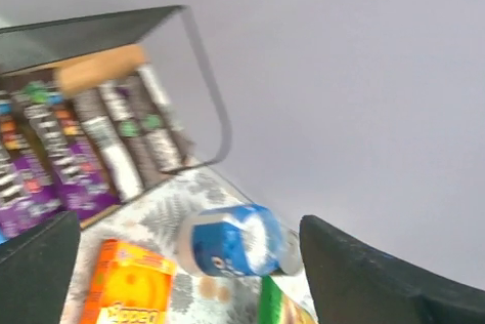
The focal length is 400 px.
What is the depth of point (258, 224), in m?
0.598
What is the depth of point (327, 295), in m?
0.117
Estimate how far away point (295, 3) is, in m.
0.402
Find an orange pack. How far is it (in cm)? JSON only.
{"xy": [123, 317], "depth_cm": 51.4}
